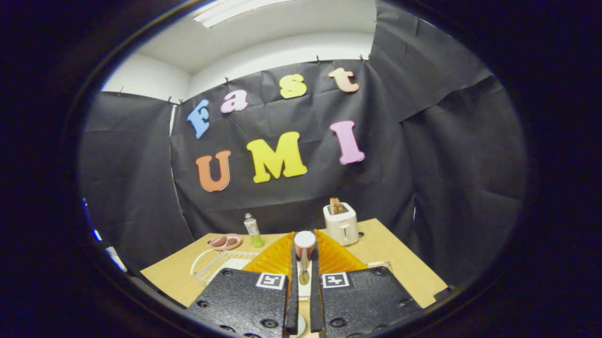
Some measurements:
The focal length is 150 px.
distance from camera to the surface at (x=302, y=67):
36.8 in
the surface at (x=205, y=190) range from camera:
36.3 in
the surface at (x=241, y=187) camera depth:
36.6 in
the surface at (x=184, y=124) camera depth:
36.4 in
